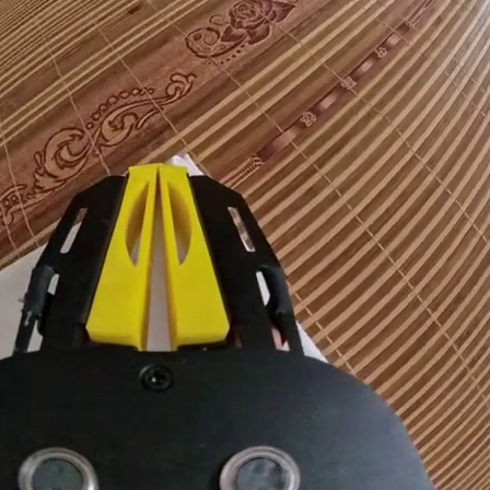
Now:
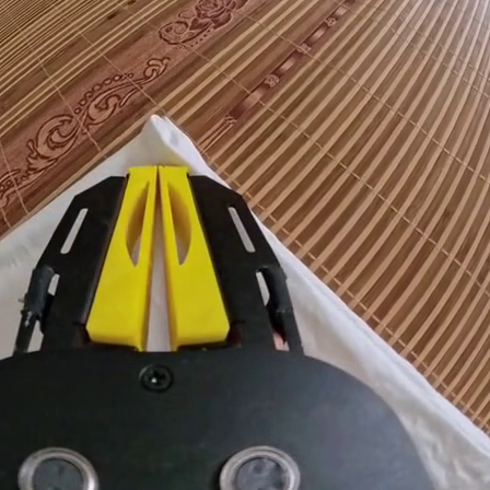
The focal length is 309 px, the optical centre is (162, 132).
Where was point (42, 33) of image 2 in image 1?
[56, 21]
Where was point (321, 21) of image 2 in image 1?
[370, 50]
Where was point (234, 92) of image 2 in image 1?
[265, 128]
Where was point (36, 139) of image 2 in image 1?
[44, 152]
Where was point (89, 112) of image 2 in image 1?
[102, 129]
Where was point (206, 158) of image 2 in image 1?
hidden
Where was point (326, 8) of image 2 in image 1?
[377, 33]
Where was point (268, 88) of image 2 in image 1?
[303, 127]
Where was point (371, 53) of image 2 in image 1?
[420, 99]
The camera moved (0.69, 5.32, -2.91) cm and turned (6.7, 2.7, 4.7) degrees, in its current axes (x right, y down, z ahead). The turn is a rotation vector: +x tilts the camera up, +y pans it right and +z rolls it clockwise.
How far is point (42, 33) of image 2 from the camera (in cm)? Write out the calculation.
In image 1: (56, 21)
Lens distortion: too large to triangulate
Estimated depth ≈ 39.9 cm
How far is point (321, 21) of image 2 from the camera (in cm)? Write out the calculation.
In image 1: (370, 50)
Lens distortion: too large to triangulate
Estimated depth ≈ 27.8 cm
